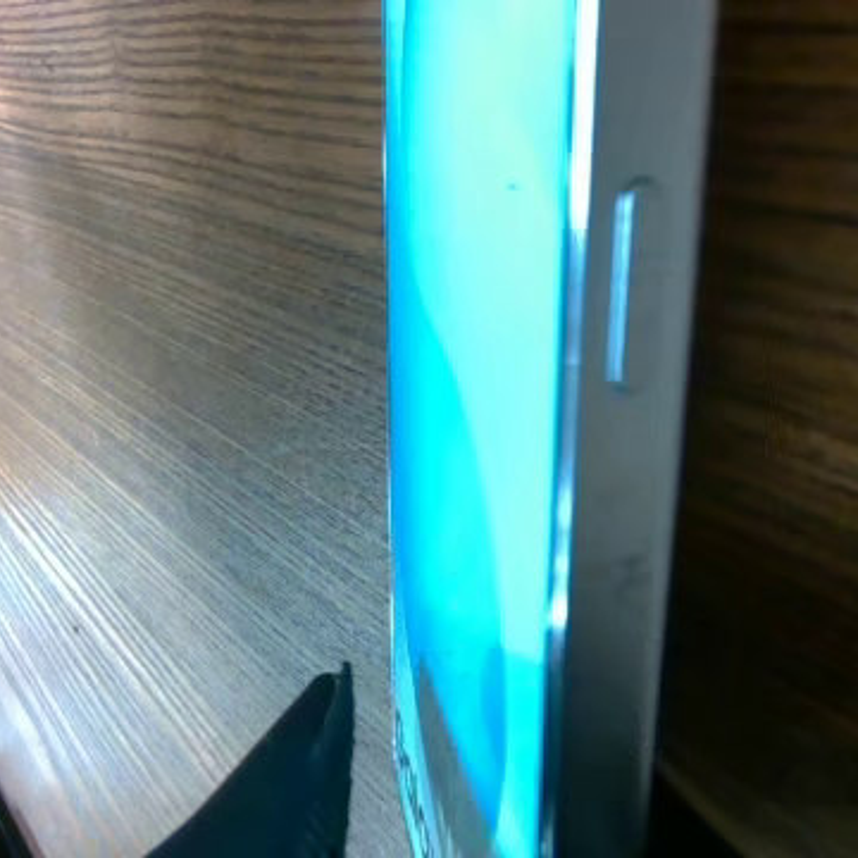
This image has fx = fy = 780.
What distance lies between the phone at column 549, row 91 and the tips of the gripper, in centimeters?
7.0
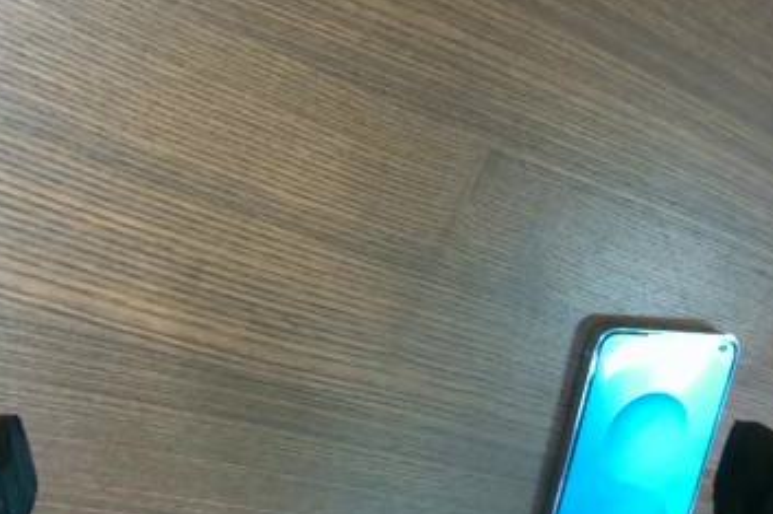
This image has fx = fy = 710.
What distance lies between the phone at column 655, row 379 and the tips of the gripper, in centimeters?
22.3
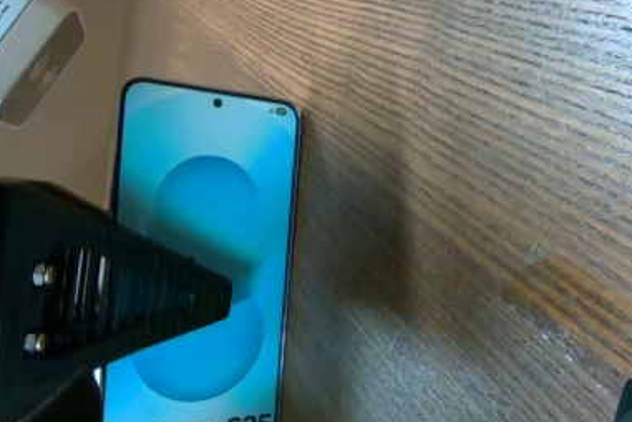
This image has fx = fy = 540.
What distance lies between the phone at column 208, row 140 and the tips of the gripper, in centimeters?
13.4
